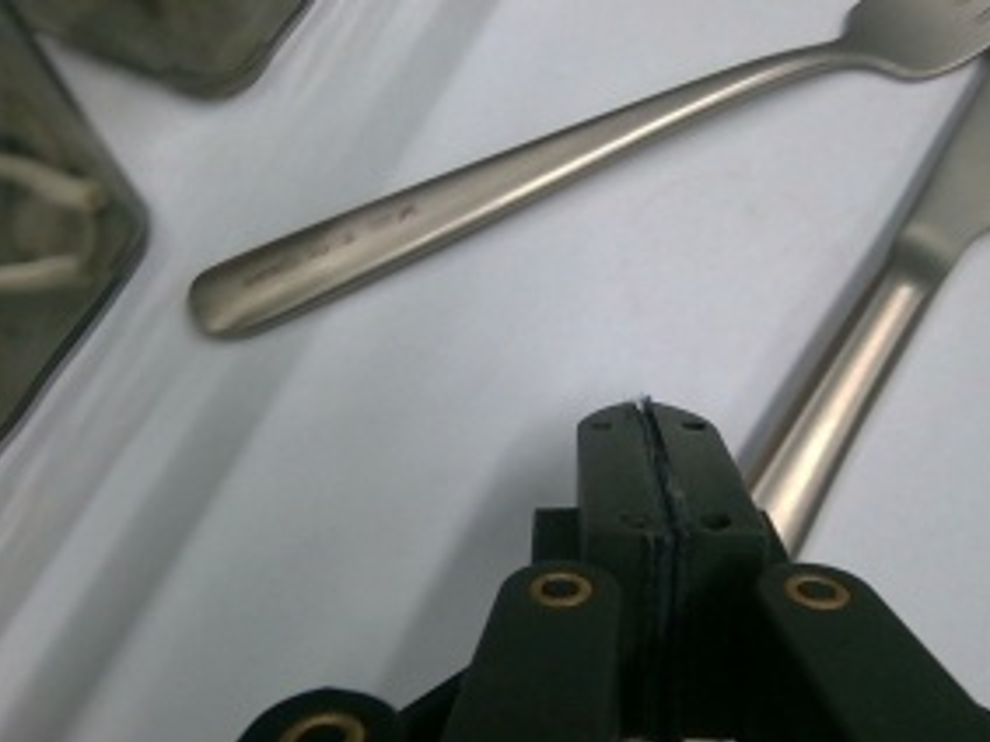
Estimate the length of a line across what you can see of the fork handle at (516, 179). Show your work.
Real size ≈ 12.7 cm
Edge pixels: (194, 314), (837, 46)
Apparent size = sqrt((837 - 194)^2 + (314 - 46)^2) = 697 px
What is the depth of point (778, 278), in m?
0.129
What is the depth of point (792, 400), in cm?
12.2
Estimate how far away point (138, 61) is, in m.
0.128
